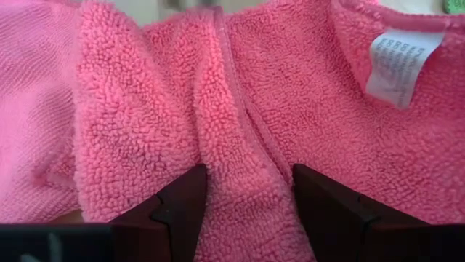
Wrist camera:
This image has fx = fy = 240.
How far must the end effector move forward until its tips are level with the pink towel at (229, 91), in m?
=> 0.011 m.
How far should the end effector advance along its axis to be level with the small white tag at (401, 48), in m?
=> 0.005 m.
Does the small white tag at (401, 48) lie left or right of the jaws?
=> Right.
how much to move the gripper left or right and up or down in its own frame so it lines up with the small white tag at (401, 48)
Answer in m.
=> Right: 0.059 m / up: 0.054 m.
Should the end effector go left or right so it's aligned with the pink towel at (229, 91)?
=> Left.
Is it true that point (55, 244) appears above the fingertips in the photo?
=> No.
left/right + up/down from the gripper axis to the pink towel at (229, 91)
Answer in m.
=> Left: 0.011 m / up: 0.035 m.
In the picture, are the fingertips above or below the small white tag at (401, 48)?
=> Below.
